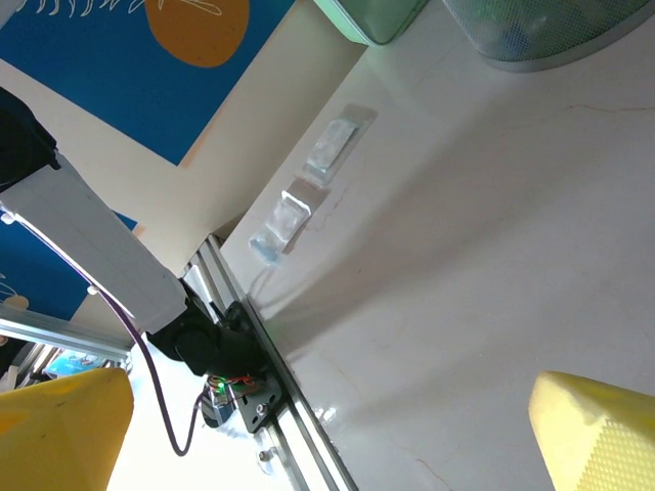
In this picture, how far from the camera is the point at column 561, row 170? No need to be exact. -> ~0.37 m
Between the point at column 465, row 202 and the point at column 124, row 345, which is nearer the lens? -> the point at column 465, row 202
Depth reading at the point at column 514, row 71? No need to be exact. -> ~0.45 m
